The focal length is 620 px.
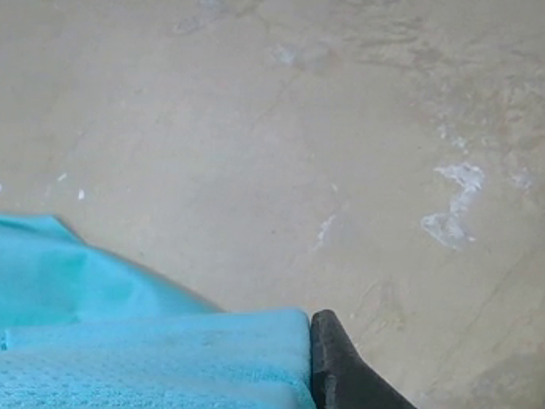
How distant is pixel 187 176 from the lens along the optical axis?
46.1cm

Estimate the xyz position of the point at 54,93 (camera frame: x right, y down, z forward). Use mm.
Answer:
(-168, -85, 501)

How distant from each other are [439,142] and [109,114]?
0.811 feet

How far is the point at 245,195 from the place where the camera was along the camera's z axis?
17.65 inches

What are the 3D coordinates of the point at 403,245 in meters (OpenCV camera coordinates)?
(0.089, 0.028, 0.415)

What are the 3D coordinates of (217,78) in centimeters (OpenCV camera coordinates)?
(-4.0, -9.3, 47.2)

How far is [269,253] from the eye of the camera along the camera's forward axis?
1.428 feet

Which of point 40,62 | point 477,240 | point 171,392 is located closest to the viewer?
point 171,392

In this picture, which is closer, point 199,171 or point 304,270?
point 304,270

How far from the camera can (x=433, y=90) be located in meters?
0.432

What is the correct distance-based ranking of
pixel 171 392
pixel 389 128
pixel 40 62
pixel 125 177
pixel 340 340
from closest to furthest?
pixel 171 392, pixel 340 340, pixel 389 128, pixel 125 177, pixel 40 62

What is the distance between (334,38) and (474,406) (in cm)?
27.4

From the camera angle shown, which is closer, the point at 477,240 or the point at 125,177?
the point at 477,240

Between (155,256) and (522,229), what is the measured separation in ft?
0.839

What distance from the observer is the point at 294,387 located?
9.3cm

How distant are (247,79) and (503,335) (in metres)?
0.255

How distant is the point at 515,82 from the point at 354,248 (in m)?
0.158

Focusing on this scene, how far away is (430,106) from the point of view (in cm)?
43.1

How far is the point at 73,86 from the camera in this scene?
499 mm

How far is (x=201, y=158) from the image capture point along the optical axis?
462mm

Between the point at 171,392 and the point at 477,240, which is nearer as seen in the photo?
the point at 171,392

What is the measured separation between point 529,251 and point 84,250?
304mm

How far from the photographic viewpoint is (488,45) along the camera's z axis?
43.0 centimetres
